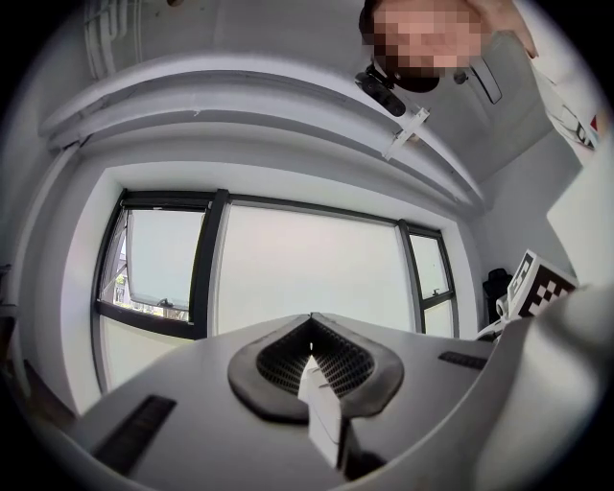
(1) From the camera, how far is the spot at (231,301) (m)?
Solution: ~0.761 m
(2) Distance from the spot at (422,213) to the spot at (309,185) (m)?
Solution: ~1.178 m
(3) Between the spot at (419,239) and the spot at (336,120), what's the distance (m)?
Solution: ~1.524 m
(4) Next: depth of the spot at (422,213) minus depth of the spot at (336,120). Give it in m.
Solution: ~0.559 m
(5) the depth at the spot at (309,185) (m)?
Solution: ~0.907 m
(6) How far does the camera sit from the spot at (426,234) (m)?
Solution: ~1.472 m
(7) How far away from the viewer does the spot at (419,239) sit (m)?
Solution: ~1.447 m
